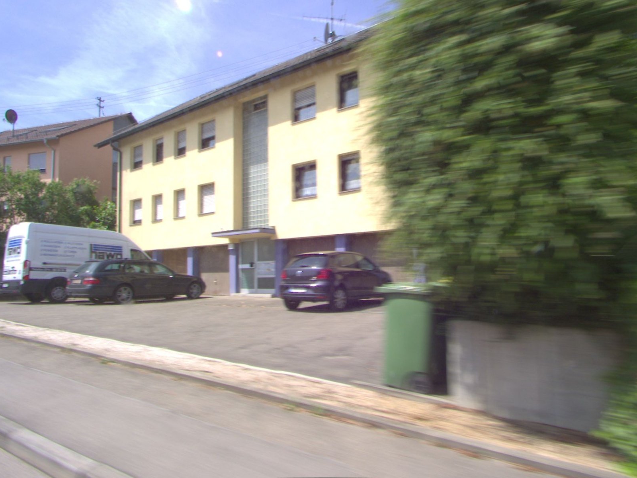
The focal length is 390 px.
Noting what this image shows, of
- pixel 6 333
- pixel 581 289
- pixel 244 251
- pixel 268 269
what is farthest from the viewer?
pixel 244 251

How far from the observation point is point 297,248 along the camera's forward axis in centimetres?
1490

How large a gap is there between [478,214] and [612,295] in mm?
1495

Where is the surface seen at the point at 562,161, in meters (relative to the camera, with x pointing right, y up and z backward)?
(1.51, 0.46, -2.40)

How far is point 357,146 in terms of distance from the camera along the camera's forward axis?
337 cm

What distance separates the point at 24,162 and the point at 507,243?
30647 mm

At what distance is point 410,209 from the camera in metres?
2.98

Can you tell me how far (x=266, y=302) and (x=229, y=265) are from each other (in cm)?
475

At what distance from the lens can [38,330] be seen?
728 centimetres

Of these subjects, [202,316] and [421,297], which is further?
[202,316]

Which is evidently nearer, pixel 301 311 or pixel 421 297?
pixel 421 297

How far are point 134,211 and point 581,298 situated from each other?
71.1 ft

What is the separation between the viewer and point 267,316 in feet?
29.4

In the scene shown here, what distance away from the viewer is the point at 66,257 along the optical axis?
1415 cm

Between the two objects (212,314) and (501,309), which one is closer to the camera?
(501,309)

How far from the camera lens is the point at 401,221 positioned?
309cm

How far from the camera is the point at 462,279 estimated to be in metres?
3.45

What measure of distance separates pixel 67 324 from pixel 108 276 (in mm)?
5008

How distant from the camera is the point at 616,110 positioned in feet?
7.09

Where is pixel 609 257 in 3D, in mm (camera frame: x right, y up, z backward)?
(1859, -111, -2470)

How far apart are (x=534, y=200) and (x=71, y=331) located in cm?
781

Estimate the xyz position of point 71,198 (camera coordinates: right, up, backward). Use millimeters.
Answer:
(-13448, 2083, -21469)

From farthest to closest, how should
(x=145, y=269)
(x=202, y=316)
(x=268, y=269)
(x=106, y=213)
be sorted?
(x=106, y=213) → (x=268, y=269) → (x=145, y=269) → (x=202, y=316)
